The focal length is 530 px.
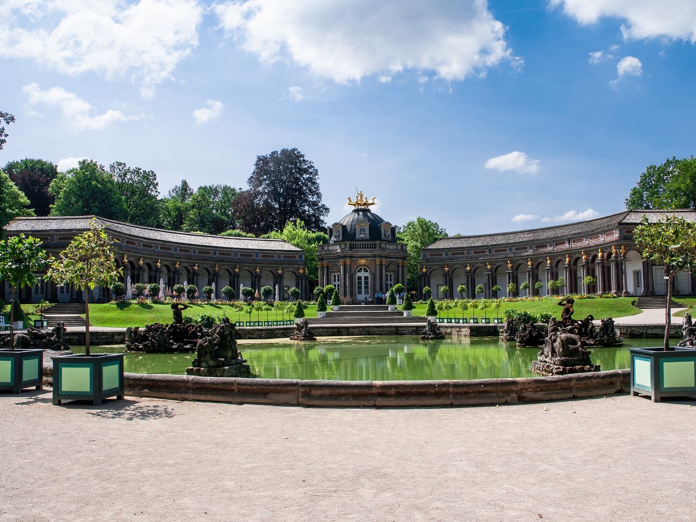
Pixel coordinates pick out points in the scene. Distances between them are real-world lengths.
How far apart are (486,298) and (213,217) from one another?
40.0 metres

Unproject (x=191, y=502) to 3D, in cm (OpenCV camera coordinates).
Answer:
(-125, 193, 425)

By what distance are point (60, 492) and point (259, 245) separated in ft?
169

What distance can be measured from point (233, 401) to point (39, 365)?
13.5ft

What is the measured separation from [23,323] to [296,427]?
2535 cm

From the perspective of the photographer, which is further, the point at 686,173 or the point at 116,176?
the point at 116,176

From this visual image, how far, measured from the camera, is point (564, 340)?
11.1 meters

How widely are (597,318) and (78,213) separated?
49.6 metres

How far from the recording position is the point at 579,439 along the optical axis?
19.9 feet

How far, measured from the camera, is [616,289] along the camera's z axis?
40066 millimetres

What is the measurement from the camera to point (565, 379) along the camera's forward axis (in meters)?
8.68

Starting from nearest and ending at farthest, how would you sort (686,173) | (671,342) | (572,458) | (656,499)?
(656,499) < (572,458) < (671,342) < (686,173)

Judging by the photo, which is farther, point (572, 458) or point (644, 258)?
point (644, 258)

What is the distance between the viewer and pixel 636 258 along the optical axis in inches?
1632

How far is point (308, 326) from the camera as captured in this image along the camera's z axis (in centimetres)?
2566

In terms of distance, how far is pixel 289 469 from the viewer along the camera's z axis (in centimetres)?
511

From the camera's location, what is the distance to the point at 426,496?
4.33 metres

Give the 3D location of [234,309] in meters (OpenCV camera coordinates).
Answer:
(-8.24, 3.55, 38.65)

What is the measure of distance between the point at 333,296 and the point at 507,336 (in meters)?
19.2

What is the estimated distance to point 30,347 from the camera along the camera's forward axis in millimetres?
15824

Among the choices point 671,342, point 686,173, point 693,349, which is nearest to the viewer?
point 693,349

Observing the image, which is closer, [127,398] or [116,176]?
[127,398]

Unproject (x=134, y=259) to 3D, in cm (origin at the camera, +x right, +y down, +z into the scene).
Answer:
(-1783, -14, 4464)
